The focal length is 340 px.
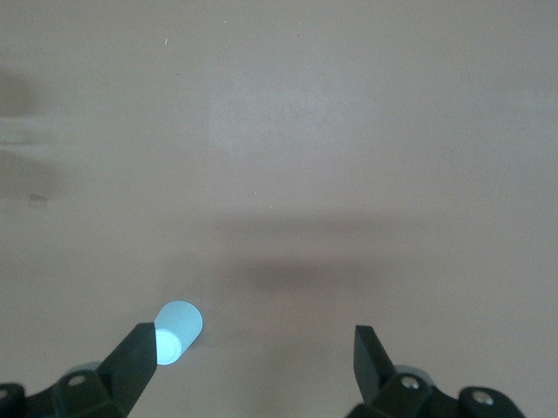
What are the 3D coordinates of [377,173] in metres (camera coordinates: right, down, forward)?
(0.148, -0.057, 0.522)

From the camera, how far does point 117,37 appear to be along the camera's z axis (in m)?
0.50

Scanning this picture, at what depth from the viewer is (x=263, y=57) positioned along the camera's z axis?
0.50 metres

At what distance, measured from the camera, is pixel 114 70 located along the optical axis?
507mm

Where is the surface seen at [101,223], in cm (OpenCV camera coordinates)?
(-29.2, 2.1, 54.6)

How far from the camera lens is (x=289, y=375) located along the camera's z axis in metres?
0.58

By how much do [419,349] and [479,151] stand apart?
0.34 m

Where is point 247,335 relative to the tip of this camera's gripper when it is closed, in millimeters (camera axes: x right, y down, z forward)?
(-47, 153, 408)

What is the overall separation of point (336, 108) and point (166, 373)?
20.82 inches

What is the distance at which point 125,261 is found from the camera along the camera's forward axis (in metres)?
0.56

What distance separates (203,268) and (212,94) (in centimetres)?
27.6

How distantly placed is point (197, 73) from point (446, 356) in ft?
2.01

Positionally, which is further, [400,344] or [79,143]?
[400,344]

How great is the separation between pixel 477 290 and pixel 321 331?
264mm

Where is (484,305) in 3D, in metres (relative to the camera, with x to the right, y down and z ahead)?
(0.334, 0.157, 0.551)

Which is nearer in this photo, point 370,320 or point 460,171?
point 460,171

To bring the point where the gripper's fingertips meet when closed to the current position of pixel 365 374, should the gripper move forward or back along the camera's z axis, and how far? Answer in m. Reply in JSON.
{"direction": "back", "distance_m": 0.033}

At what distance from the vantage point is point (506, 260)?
53.8 centimetres

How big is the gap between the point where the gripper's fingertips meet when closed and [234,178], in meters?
0.39

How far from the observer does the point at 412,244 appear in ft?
1.76

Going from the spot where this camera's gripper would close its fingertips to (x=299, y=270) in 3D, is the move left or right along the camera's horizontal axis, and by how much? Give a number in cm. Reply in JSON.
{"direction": "right", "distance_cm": 4.1}

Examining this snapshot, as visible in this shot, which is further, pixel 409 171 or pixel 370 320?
pixel 370 320

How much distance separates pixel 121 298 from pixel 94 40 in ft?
1.34

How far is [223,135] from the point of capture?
0.52 meters

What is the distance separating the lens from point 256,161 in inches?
20.61
